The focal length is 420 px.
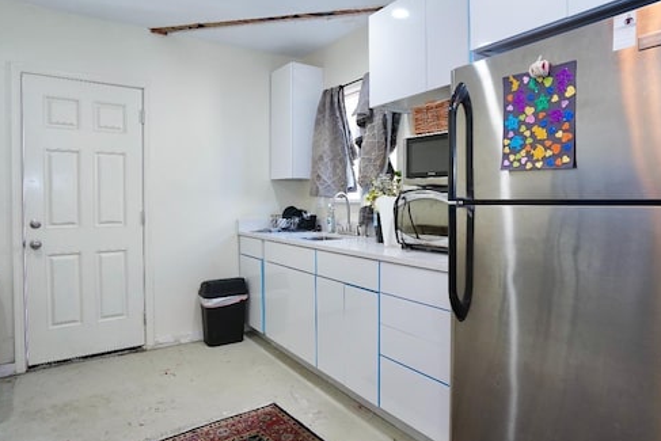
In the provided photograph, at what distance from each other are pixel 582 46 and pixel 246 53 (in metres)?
3.23

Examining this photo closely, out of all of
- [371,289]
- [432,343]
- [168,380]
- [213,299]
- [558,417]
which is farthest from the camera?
[213,299]

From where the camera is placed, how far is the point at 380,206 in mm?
2598

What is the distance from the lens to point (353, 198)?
3464 millimetres

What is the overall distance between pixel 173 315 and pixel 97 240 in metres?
0.86

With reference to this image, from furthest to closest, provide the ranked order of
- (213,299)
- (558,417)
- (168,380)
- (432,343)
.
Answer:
1. (213,299)
2. (168,380)
3. (432,343)
4. (558,417)

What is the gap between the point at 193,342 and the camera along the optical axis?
3.69 metres

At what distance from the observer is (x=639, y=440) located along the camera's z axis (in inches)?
45.0

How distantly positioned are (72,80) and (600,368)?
363cm

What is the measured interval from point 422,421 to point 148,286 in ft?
8.12

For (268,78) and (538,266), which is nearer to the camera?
(538,266)

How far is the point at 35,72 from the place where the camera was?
3.02 m

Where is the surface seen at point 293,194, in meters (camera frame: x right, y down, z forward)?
(-0.36, -0.26, 4.19)

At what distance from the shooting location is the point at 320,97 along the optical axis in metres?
3.79

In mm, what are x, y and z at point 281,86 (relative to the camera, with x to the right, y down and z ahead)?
(-444, -1230, 3825)

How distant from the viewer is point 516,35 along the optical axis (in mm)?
1530

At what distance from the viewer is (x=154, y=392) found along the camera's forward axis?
2752 millimetres

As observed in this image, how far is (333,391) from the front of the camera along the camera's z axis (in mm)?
2729

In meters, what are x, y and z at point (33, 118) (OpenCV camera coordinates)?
(-2.12, -0.73, 3.03)

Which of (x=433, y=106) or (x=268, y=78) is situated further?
(x=268, y=78)

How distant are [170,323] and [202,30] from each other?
8.04 ft

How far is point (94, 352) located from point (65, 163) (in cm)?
146

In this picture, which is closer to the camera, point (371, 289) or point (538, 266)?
point (538, 266)
